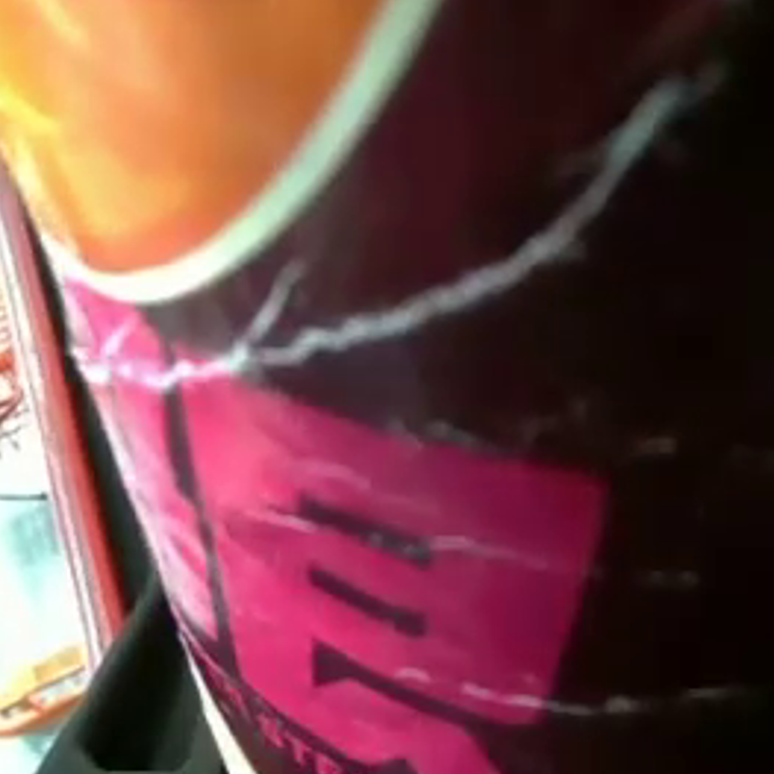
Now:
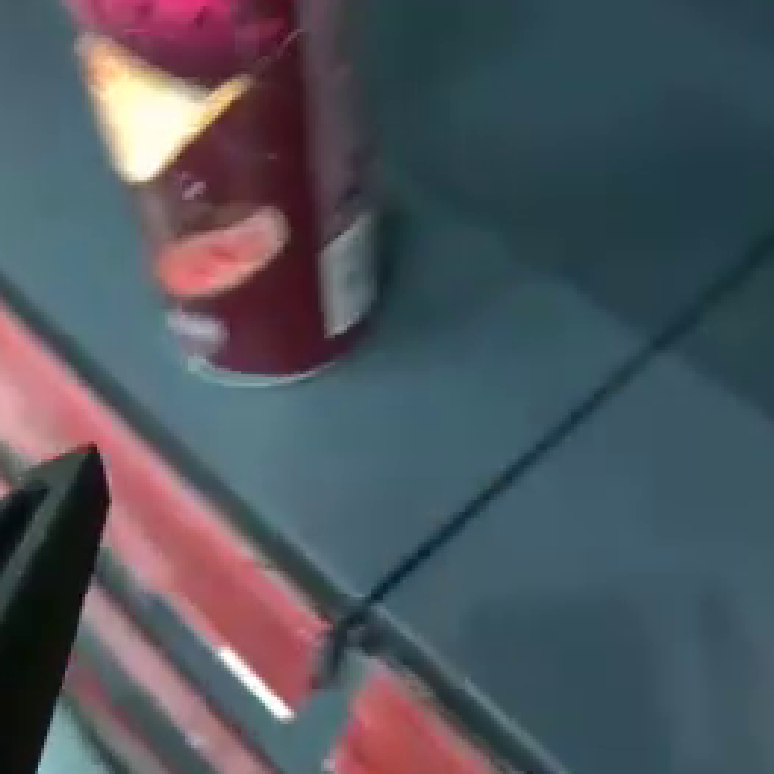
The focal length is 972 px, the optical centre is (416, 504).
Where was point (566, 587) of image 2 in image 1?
out of view
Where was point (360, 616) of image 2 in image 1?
out of view
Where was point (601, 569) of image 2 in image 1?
out of view
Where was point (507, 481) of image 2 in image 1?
out of view
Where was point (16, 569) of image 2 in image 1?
on the gripper
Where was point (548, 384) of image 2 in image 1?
out of view
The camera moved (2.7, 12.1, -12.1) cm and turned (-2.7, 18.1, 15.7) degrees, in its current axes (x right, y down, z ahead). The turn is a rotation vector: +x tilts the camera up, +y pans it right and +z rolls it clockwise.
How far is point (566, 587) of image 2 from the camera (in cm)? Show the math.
Match in image 1: out of view, so can't triangulate
Depth ≈ 25.3 cm
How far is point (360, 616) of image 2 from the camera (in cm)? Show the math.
Match in image 1: out of view, so can't triangulate
Depth ≈ 25.1 cm
